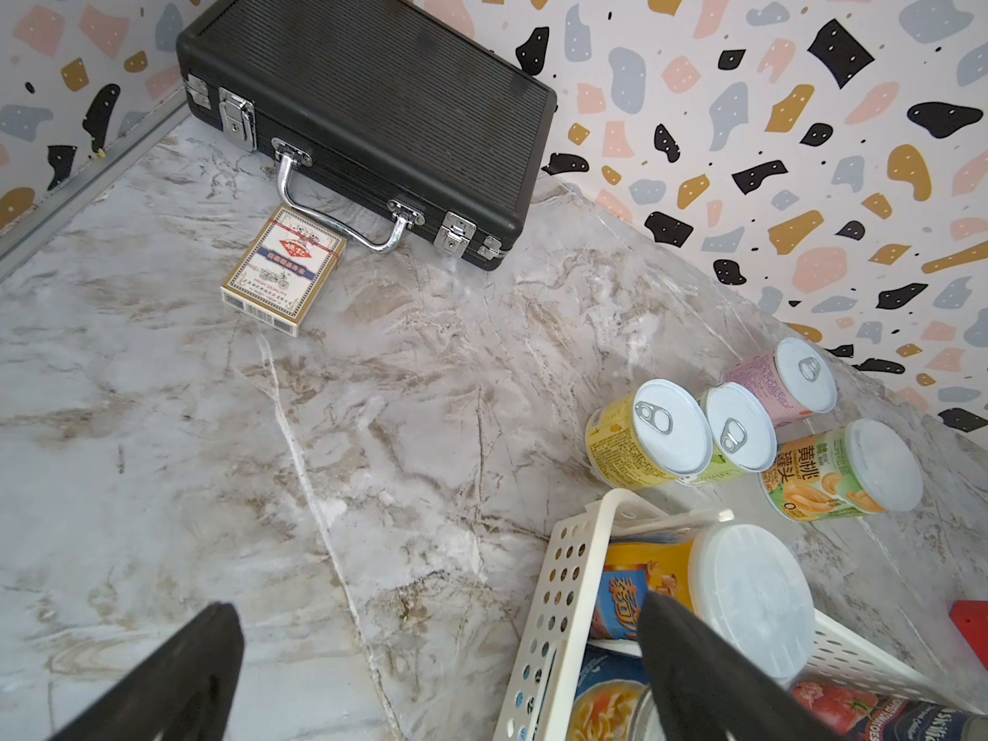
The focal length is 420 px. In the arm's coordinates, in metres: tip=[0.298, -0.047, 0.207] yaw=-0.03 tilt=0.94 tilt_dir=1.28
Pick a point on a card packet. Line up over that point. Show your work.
Card packet: pixel (283, 269)
Where the gripper would land: (337, 600)
Gap right in the image: about -0.064 m
Gap up in the image: about 0.211 m
Image right, in the arm's axes = (cos(yaw), sin(yaw)) = (cos(-0.03), sin(-0.03)) = (1.000, -0.030)
Image up, in the arm's axes = (-sin(yaw), cos(yaw)) = (0.030, 1.000)
Move = gap right * image right + gap up * image up = -0.064 * (1.000, -0.030) + 0.211 * (0.030, 1.000) = (-0.058, 0.213) m
Target = tip + move = (0.298, -0.047) + (-0.058, 0.213) = (0.240, 0.166) m
Distance to move = sqrt((-0.058)^2 + 0.213^2) = 0.221 m
Already lined up (within 0.02 m)? 0.221 >= 0.02, so no
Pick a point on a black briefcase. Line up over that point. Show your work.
Black briefcase: pixel (369, 121)
Where the gripper would land: (337, 600)
Gap right in the image: about -0.016 m, after correcting for the viewing angle (in raw pixels, the point is right of the landing spot)
Gap up in the image: about 0.330 m
Image right, in the arm's axes = (cos(yaw), sin(yaw)) = (cos(-0.03), sin(-0.03)) = (1.000, -0.030)
Image up, in the arm's axes = (-sin(yaw), cos(yaw)) = (0.030, 1.000)
Move = gap right * image right + gap up * image up = -0.016 * (1.000, -0.030) + 0.330 * (0.030, 1.000) = (-0.006, 0.330) m
Target = tip + move = (0.298, -0.047) + (-0.006, 0.330) = (0.292, 0.283) m
Distance to move = sqrt((-0.006)^2 + 0.330^2) = 0.330 m
Already lined up (within 0.02 m)? 0.330 >= 0.02, so no
